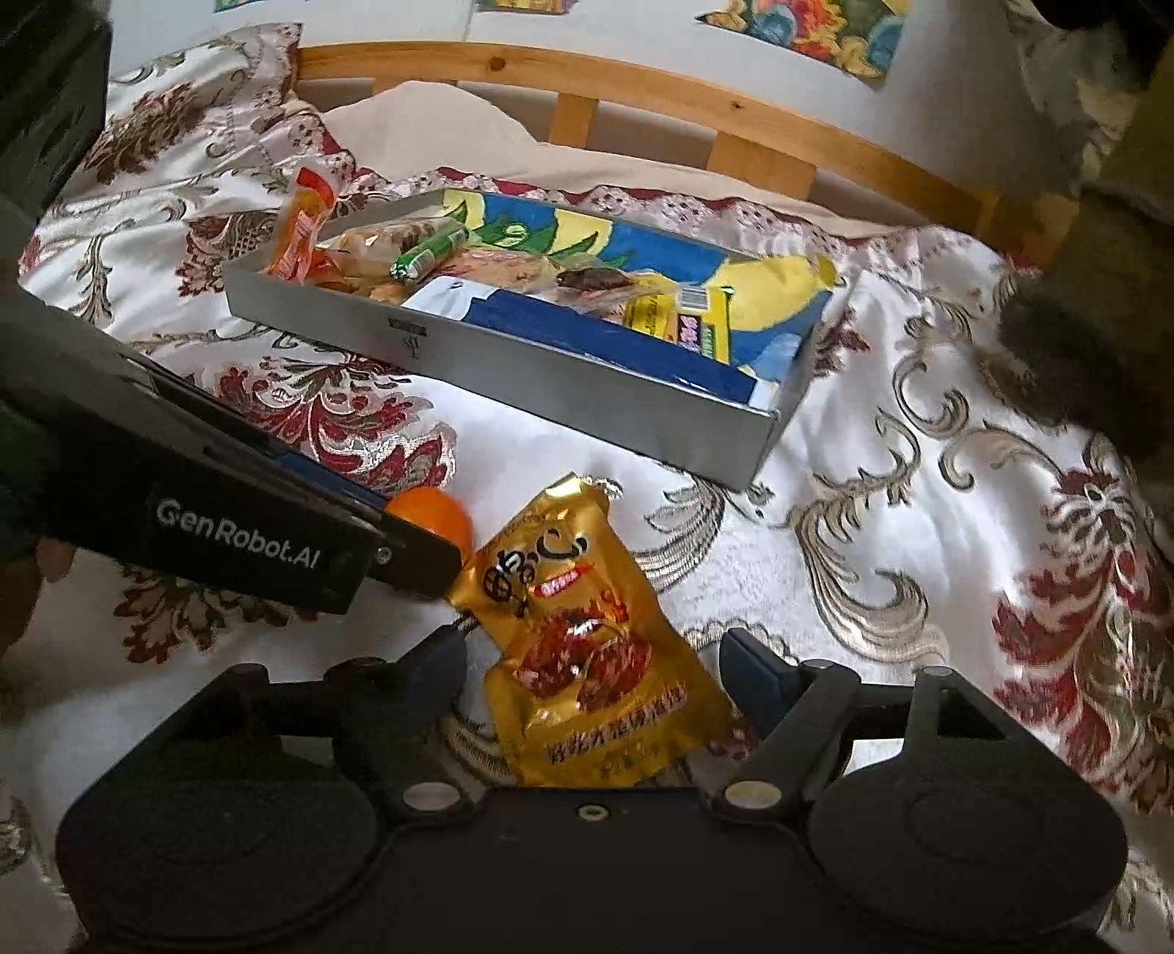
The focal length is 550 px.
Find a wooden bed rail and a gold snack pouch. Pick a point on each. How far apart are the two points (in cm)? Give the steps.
Wooden bed rail: pixel (768, 147), depth: about 47.1 cm
Gold snack pouch: pixel (596, 697), depth: about 14.2 cm
Difference in the image plane: about 47.0 cm
Depth difference = 47.1 - 14.2 = 32.9 cm
Total distance = sqrt(difference in the image plane^2 + depth difference^2) = sqrt(47.0^2 + 32.9^2) = 57.4 cm
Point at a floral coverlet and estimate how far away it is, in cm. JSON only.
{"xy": [915, 521], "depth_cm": 22.4}
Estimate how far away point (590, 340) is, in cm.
21.6
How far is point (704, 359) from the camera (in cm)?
21.8
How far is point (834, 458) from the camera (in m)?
0.253
